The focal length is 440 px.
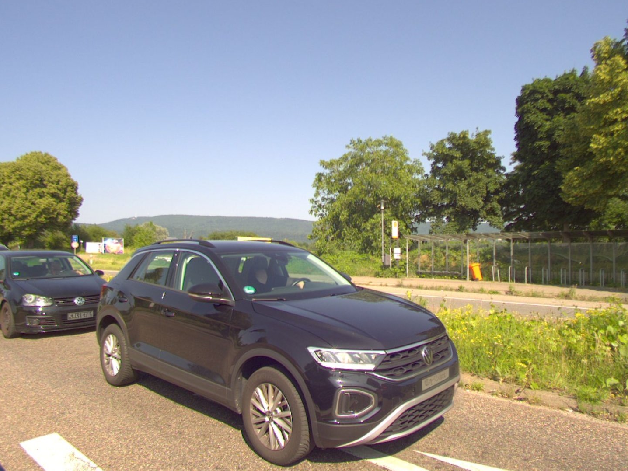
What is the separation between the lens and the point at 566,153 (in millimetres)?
22698

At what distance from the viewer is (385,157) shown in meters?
34.1

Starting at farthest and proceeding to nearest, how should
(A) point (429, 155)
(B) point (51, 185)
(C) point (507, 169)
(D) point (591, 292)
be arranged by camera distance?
(B) point (51, 185)
(A) point (429, 155)
(C) point (507, 169)
(D) point (591, 292)

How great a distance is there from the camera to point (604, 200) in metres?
19.2

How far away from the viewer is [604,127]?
19676 mm

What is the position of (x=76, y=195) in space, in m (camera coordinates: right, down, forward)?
(-39.03, -6.36, 72.69)

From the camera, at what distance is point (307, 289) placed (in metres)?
4.68

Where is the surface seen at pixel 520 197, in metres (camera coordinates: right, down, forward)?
(14.53, -2.59, 30.41)

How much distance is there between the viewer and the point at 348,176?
34.7 meters

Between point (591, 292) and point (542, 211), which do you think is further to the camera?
point (542, 211)

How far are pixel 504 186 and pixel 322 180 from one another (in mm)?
14620

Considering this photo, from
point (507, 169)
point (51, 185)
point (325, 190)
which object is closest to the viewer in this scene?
point (507, 169)

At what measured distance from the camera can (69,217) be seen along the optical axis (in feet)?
236

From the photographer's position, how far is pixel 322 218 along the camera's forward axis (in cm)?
3790

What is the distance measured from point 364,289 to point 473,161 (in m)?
29.5

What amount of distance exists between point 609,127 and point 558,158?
5.28m

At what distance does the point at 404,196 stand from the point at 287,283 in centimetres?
2778

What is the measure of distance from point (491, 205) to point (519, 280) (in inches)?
315

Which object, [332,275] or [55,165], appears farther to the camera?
[55,165]

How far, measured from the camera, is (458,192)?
98.3 feet

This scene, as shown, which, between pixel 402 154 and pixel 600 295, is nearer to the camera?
pixel 600 295

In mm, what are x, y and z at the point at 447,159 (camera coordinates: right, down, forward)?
(10164, -5610, 32823)

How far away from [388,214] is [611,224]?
1864 centimetres
